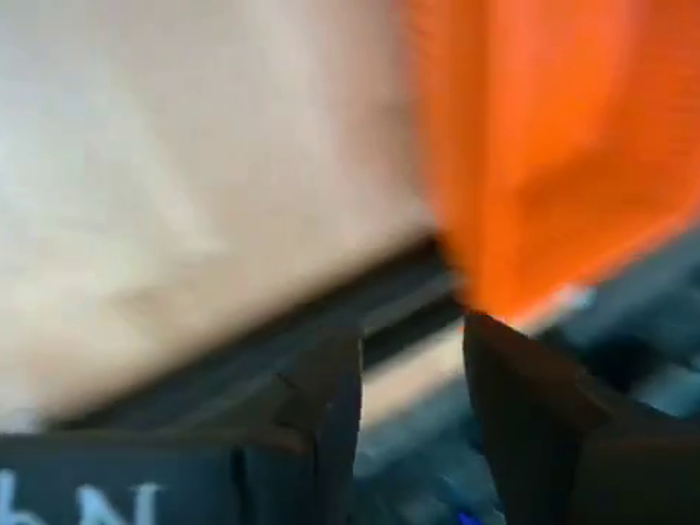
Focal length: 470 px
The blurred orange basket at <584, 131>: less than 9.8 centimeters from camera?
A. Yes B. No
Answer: B
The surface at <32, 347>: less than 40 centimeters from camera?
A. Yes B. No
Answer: A
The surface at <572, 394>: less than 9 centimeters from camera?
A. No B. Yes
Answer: B
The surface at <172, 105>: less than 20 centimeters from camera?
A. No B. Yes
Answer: B
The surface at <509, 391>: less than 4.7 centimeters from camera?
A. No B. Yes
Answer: A
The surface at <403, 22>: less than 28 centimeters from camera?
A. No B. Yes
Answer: B
